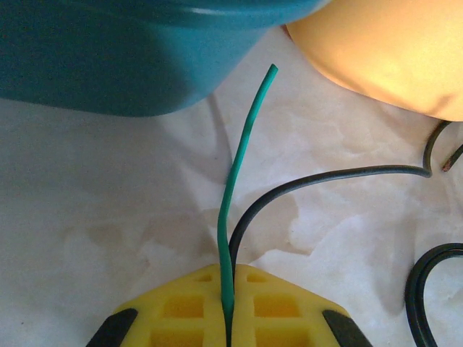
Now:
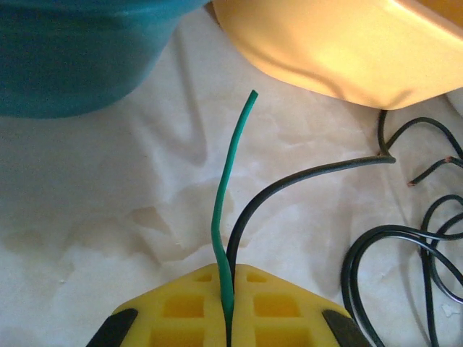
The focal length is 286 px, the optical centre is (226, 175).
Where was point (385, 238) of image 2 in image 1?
[451, 258]
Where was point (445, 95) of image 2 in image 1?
out of view
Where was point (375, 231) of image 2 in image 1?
[440, 249]
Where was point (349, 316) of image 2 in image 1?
on the gripper
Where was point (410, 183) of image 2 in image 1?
out of view
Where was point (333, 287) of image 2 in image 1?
[397, 305]
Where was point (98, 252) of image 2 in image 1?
[171, 250]
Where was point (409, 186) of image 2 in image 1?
out of view
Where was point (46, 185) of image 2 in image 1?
[126, 181]
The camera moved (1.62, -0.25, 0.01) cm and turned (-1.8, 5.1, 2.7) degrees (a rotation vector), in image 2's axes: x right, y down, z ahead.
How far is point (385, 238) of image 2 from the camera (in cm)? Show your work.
Same point in image 1: (451, 258)
Lens distortion: small
Without the rotation = (451, 258) rotated by (1.8, -5.1, -2.7) degrees = (414, 234)
Shift in x = 414 − 385 = 29 px
Pixels from centre = 414 − 226 = 188 px
Depth = (focal length × move right − pixels from centre × move ahead) / shift = (286 × 1.62 − 188 × 0.01) / 29 = (463.32 − 1.88) / 29 = 461.44 / 29 = 15.9 cm
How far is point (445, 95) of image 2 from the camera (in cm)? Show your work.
Same point in image 1: out of view, so can't triangulate
Depth ≈ 21.0 cm
